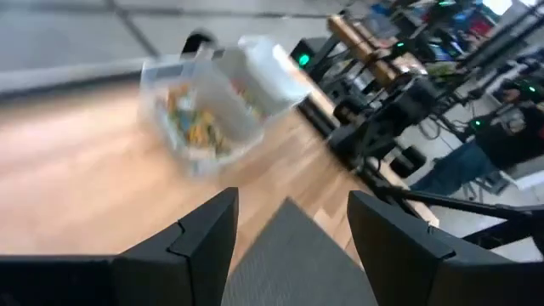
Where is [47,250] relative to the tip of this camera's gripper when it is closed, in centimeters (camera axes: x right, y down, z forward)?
(-26.3, 8.7, 19.3)

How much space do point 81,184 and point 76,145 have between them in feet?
0.203

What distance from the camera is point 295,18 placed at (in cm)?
369.6

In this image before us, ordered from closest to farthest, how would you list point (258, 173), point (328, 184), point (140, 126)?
point (140, 126) < point (258, 173) < point (328, 184)

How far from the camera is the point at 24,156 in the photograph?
341 mm

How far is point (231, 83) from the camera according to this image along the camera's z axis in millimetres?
643

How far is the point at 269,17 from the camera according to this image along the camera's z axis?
3237mm

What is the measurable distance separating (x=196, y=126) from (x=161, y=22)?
1.996 metres

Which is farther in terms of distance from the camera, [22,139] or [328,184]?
[328,184]

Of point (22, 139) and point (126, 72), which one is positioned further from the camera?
point (126, 72)

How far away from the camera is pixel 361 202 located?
9.1 centimetres

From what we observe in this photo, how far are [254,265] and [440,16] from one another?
322.5cm

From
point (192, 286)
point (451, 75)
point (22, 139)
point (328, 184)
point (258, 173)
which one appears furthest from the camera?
point (451, 75)

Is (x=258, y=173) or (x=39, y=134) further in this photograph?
(x=258, y=173)

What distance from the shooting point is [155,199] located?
16.04 inches

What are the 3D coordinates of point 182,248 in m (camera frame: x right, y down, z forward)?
(-0.020, 0.020, 0.060)

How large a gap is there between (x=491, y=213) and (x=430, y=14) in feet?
9.311

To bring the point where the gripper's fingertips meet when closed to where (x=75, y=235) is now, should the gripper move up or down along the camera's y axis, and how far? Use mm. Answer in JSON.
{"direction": "down", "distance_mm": 76}

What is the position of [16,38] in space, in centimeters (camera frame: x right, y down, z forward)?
(-128.3, -58.2, 136.0)

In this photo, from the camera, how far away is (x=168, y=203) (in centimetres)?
41.5

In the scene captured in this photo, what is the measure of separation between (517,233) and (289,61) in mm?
759

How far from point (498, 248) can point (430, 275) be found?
0.817 meters

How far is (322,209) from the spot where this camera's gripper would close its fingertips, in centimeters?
51.8

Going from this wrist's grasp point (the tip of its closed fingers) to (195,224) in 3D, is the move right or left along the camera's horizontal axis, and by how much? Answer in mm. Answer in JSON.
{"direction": "left", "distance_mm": 30}

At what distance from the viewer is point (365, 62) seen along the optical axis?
1.609 m

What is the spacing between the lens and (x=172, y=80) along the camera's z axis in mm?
525

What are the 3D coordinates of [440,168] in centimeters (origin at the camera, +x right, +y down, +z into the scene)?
(114.2, 9.1, 187.3)
